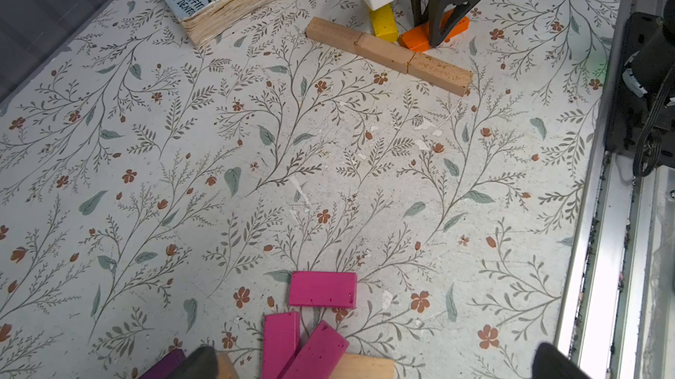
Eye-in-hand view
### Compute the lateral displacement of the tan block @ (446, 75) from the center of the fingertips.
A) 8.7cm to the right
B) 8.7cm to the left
A)

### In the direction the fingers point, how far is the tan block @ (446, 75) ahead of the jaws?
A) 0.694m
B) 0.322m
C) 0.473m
B)

